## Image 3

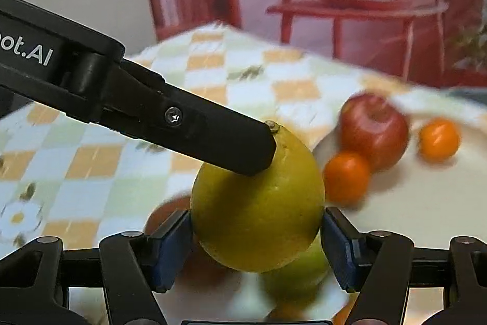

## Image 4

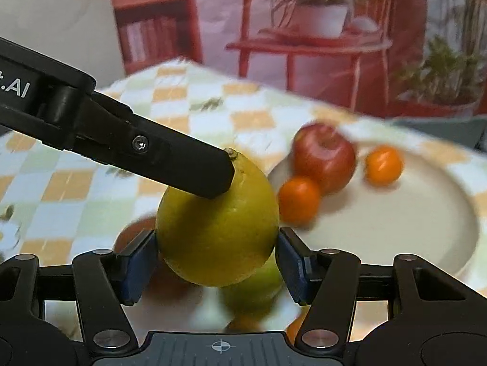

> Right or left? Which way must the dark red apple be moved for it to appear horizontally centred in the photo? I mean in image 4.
left
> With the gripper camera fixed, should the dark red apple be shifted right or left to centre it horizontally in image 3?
left
